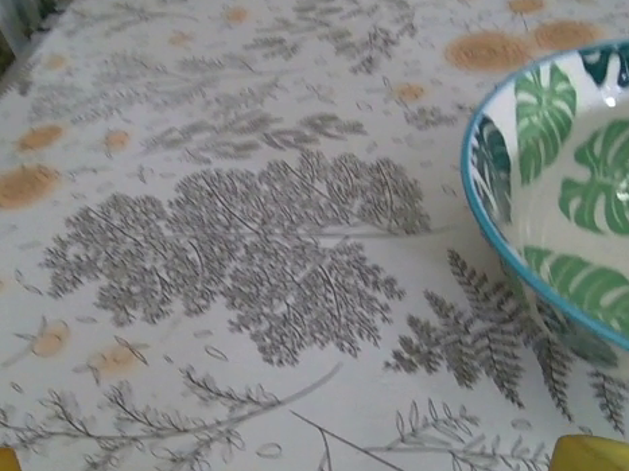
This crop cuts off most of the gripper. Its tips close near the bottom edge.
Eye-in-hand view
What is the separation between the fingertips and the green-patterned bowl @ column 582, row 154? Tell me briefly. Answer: My estimate: 14.9cm.
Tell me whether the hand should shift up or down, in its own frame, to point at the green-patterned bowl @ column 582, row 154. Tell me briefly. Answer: You'd move up.
